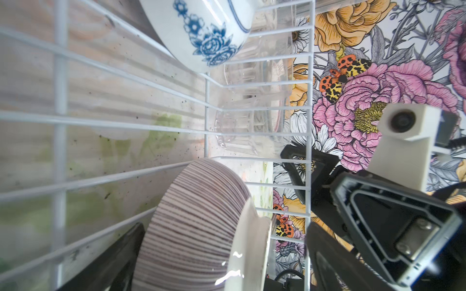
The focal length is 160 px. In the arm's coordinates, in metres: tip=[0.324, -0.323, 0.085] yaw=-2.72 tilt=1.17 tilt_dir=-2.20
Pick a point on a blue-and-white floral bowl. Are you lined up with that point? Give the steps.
Blue-and-white floral bowl: at (203, 29)
Spot straight below the gripper: (225, 234)
Error right in the image ≈ -0.005 m
Error up in the image ≈ 0.112 m
Image right, in the arm's axes = (cos(yaw), sin(yaw)) = (cos(-2.72), sin(-2.72)) = (-0.912, -0.409)
Image up, in the arm's axes = (-sin(yaw), cos(yaw)) = (0.409, -0.912)
Move = error right × image right + error up × image up = -0.005 × (-0.912, -0.409) + 0.112 × (0.409, -0.912) = (0.050, -0.100) m
Target = tip + move = (0.324, -0.323) + (0.050, -0.100) = (0.374, -0.423) m
Length of the move = √(0.050² + (-0.100)²) = 0.112 m
Lined up (within 0.02 m)? 0.112 ≥ 0.02, so no
